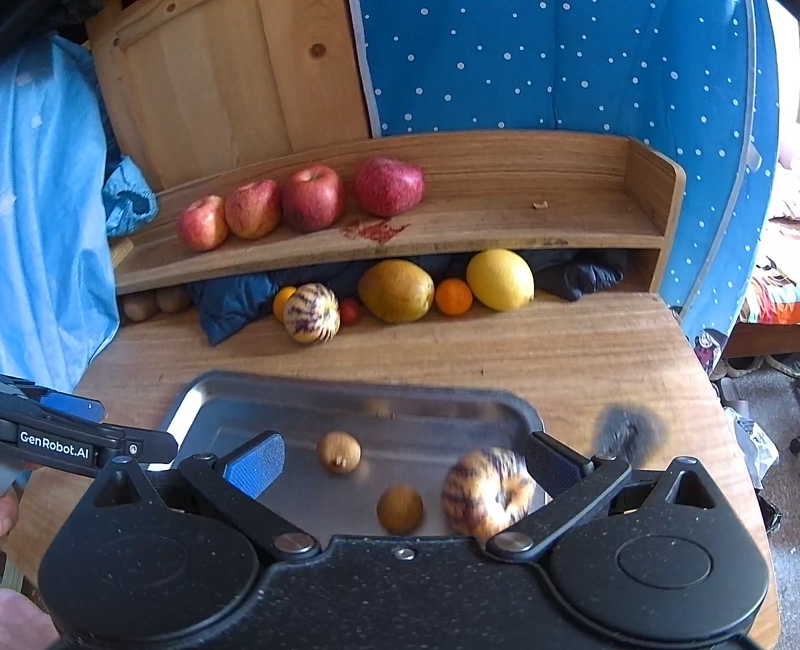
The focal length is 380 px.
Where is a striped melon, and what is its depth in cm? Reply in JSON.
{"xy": [312, 308], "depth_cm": 30.9}
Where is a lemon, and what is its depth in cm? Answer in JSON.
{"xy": [498, 276], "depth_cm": 31.3}
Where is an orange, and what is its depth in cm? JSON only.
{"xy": [454, 296], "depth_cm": 32.8}
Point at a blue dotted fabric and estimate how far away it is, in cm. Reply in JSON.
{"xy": [659, 71], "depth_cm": 23.8}
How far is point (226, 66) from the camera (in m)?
0.297
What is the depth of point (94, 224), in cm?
32.8
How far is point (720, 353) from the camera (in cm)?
41.7
